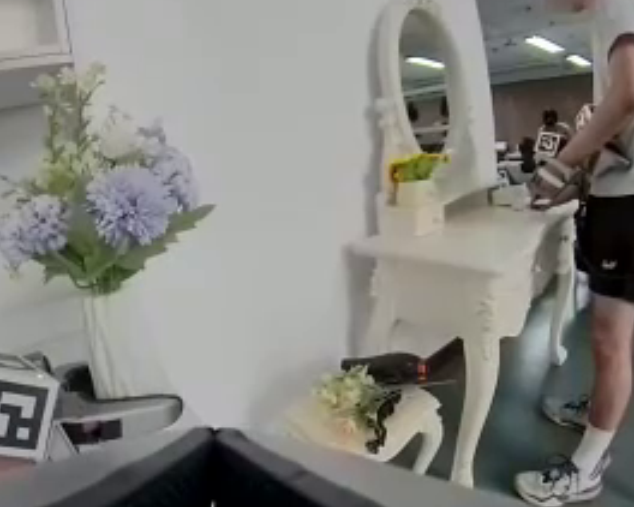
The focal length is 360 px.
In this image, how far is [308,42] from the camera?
3.395ft

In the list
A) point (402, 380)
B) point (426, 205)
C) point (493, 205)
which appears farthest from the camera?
point (493, 205)

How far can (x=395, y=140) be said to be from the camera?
1240 mm

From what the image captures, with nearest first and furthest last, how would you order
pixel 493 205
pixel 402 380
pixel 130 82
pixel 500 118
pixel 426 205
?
1. pixel 130 82
2. pixel 402 380
3. pixel 426 205
4. pixel 493 205
5. pixel 500 118

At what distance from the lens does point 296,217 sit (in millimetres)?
1077

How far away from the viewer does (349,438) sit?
0.891 meters

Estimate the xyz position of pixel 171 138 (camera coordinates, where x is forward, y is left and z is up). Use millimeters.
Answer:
(780, 329, 274)

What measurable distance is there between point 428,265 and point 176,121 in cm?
76.4

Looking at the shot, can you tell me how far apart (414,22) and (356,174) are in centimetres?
72.6

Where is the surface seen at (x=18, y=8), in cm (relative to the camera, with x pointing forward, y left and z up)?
(51.0, 59.1, 53.6)

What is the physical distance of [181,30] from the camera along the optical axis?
2.488 ft

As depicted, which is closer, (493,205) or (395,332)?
(395,332)

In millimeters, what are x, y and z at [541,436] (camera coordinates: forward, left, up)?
(1592, -1107, -841)

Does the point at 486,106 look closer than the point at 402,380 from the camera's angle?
No

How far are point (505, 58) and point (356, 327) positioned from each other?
5.231 m

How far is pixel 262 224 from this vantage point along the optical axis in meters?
0.994

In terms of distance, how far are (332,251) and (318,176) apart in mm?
245

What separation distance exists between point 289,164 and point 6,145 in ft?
2.387

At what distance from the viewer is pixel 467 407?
41.14 inches

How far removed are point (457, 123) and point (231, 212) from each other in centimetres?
120.5

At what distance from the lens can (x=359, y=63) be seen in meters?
1.193

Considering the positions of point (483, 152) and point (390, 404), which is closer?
point (390, 404)

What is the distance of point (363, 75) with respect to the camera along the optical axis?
3.987 ft
